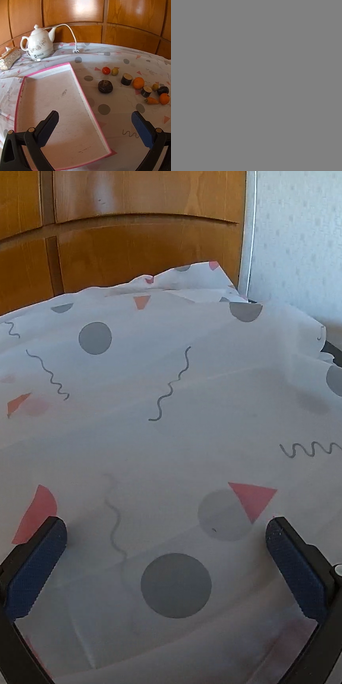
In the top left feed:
need width of the dark round fruit at pixel (x=105, y=86)
Roughly is fine. Say it as you would aloud.
Answer:
four centimetres
From this vantage point, how far off is the red tomato at pixel (x=106, y=70)? Roughly is fine. Say it as you would aloud.
Answer:
twenty-nine centimetres
How far into the scene is the white electric kettle at pixel (x=39, y=44), counting from the camera? Roughly is fine. Say it as you would aloud.
Answer:
thirty-two centimetres
Measure the straight-line distance from the dark round fruit at pixel (x=105, y=86) to the red tomato at pixel (x=106, y=70). Roughly is fine. Say it as you would aloud.
Answer:
eight centimetres
